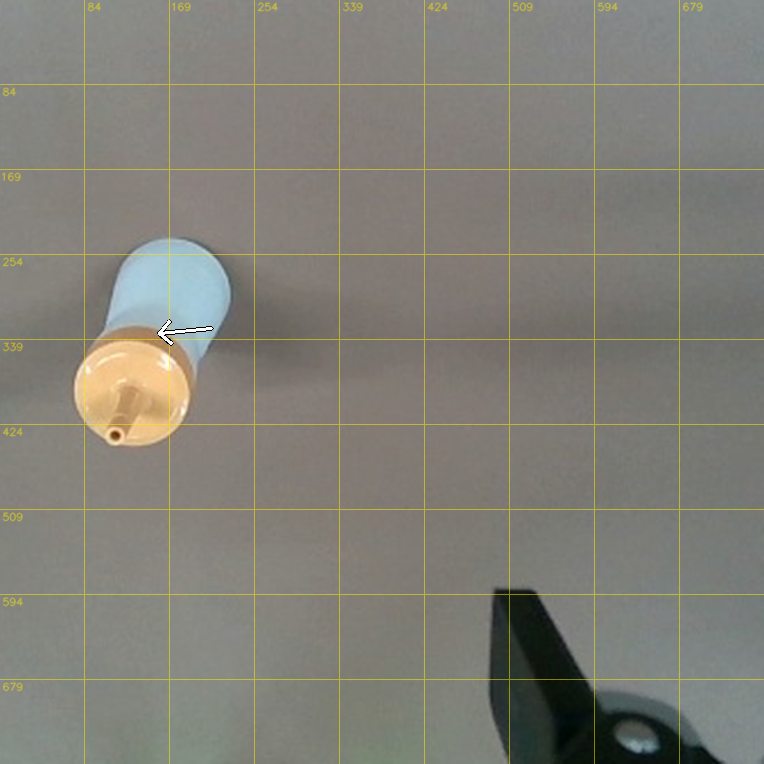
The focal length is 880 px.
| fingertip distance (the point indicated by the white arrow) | 250 millimeters |
